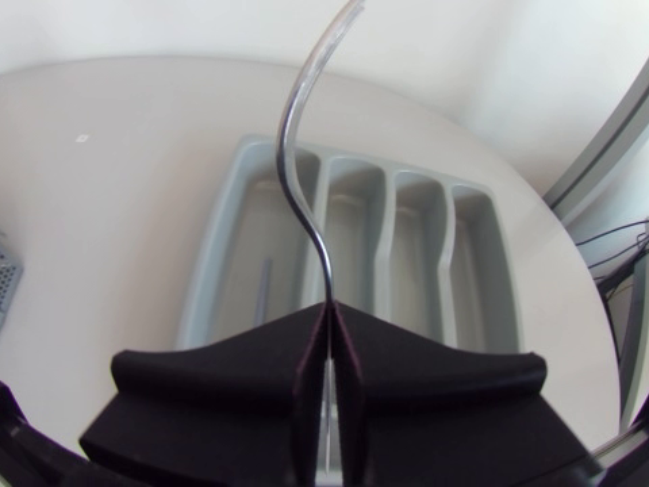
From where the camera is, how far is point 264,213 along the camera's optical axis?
313mm

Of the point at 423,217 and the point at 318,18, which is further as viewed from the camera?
the point at 318,18

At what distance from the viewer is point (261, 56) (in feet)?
1.62

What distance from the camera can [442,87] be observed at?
0.52 m

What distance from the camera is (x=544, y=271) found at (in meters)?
0.34

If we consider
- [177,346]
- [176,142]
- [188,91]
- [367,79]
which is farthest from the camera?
[367,79]

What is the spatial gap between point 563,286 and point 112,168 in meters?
0.62

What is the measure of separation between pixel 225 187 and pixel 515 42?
0.56m

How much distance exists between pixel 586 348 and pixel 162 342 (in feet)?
1.64

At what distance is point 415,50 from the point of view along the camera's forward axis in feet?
1.51

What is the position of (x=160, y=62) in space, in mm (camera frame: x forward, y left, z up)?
(456, 322, 343)

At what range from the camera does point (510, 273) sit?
0.854 ft

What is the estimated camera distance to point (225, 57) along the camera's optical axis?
491 mm

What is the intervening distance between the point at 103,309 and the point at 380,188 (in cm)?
29.5

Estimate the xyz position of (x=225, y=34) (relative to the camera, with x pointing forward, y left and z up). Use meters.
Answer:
(0.455, 0.189, 0.385)

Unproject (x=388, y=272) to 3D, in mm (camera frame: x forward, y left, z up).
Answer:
(274, -58, -27)

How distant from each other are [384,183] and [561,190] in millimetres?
380

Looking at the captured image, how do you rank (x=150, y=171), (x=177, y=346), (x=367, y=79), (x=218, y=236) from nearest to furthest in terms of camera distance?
(x=177, y=346) < (x=218, y=236) < (x=150, y=171) < (x=367, y=79)

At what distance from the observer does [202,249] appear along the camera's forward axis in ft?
0.73

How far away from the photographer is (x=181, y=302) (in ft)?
0.82

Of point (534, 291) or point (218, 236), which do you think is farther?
point (534, 291)

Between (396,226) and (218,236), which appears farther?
(396,226)

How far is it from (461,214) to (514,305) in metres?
0.13
